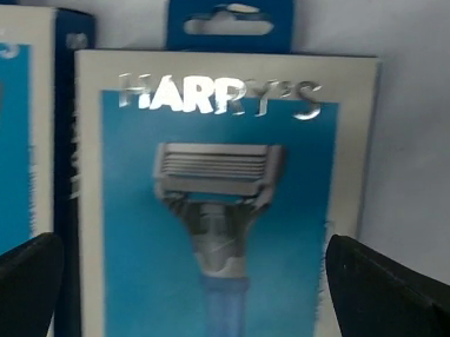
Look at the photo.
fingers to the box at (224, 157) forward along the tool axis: 3.6 centimetres
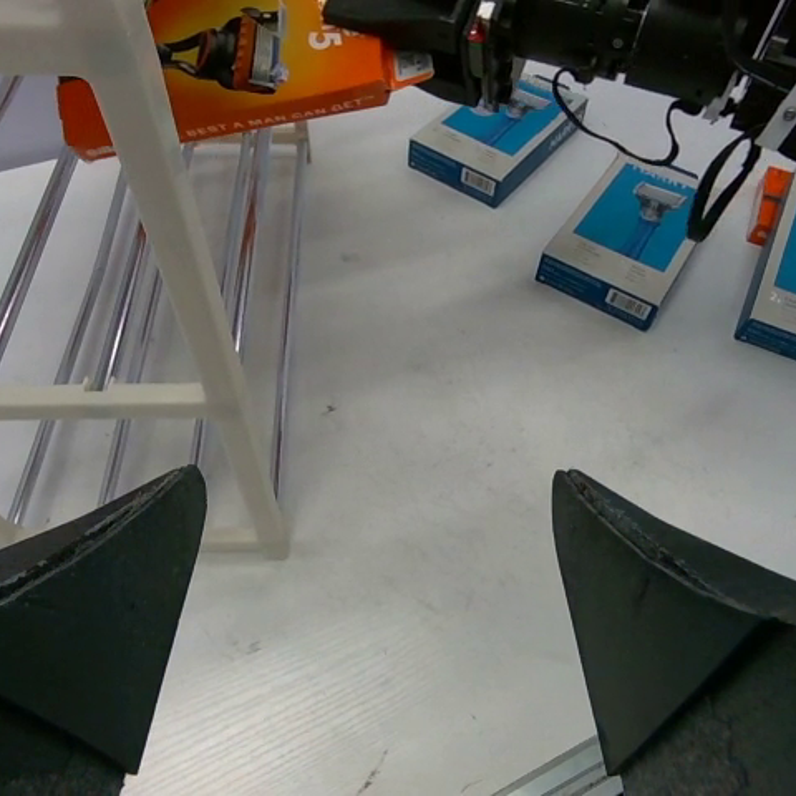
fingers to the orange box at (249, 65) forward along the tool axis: 27.2 centimetres
